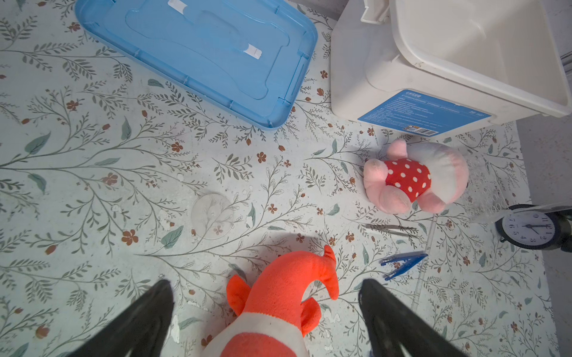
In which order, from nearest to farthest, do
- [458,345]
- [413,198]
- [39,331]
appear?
[39,331] → [413,198] → [458,345]

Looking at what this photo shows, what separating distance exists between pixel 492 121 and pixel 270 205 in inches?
15.88

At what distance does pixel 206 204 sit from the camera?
0.291 meters

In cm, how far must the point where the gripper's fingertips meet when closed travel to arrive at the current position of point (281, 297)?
16.2

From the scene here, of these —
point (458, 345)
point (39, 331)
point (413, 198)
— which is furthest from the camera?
point (458, 345)

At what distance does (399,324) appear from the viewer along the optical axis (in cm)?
7.3

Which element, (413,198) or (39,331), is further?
(413,198)

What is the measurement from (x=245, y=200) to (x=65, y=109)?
0.264 m

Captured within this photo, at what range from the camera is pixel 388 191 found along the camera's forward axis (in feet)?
1.020

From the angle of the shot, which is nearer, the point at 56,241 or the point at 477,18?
the point at 56,241

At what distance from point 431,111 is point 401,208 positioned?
0.166m

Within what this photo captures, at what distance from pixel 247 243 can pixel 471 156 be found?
551mm

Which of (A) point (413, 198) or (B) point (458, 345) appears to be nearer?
(A) point (413, 198)

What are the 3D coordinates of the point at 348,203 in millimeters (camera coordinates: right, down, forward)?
(141, 44, 358)

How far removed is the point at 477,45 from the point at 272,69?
0.420 metres

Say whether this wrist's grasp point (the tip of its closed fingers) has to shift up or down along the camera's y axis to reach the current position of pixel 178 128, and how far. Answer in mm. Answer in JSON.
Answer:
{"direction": "up", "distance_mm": 118}

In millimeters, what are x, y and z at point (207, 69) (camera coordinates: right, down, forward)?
(-99, -163, 327)

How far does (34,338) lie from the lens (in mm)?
216

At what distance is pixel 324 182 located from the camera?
1.155 feet

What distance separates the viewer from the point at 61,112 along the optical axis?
0.263 m

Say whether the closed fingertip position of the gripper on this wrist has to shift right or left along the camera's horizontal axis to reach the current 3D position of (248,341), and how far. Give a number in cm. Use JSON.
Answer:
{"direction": "left", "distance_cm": 1.9}

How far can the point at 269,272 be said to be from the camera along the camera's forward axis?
256 mm

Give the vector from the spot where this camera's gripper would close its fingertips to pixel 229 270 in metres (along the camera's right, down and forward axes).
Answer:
(-0.055, 0.073, 0.189)

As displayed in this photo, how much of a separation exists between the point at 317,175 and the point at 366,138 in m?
0.137

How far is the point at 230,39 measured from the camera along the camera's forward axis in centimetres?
34.9

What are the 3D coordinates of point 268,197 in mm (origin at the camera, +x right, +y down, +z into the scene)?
(-1, 31, 319)

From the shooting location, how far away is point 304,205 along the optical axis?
33.4 centimetres
